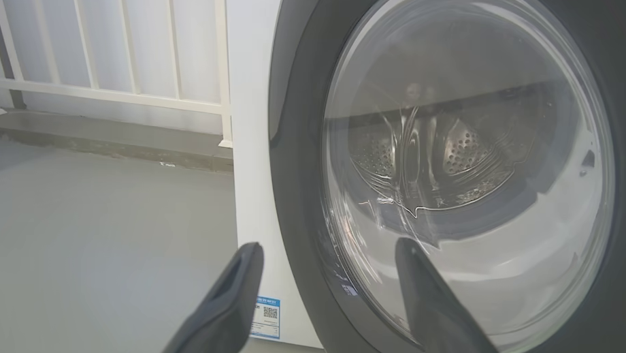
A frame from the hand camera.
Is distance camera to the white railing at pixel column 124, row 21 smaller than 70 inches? Yes
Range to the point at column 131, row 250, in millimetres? ~910 millimetres
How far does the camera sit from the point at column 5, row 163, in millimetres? ~1319 millimetres
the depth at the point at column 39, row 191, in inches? ~45.4 inches
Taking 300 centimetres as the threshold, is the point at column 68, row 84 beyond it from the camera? No
